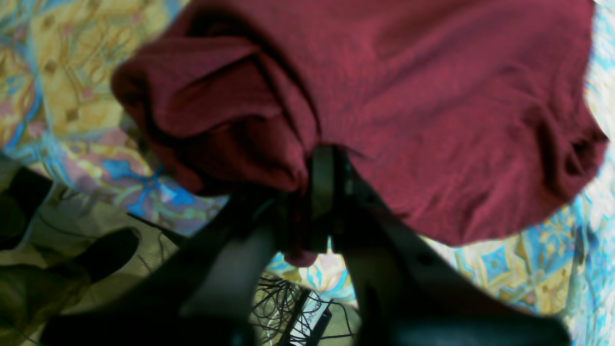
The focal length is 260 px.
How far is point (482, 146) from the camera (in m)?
0.21
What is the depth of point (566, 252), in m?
0.28
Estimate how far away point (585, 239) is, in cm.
28.7
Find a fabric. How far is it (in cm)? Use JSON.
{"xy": [71, 136], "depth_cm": 17.0}
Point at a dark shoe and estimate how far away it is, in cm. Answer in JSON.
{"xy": [107, 255], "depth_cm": 78.8}
